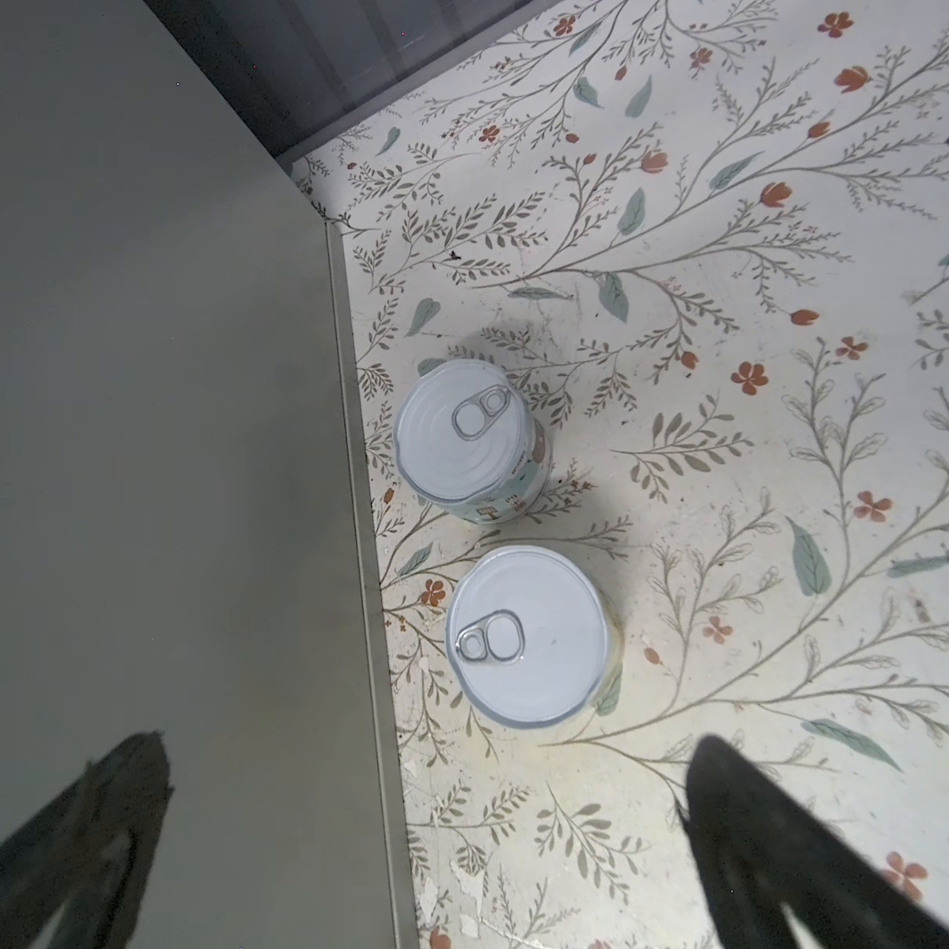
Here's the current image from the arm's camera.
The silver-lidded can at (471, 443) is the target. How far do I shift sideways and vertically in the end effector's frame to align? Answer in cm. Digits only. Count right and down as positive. +2.7, +2.9
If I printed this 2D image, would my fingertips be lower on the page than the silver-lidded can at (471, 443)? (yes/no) Yes.
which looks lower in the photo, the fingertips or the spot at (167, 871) The spot at (167, 871).
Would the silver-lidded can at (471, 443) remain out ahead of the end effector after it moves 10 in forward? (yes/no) No.
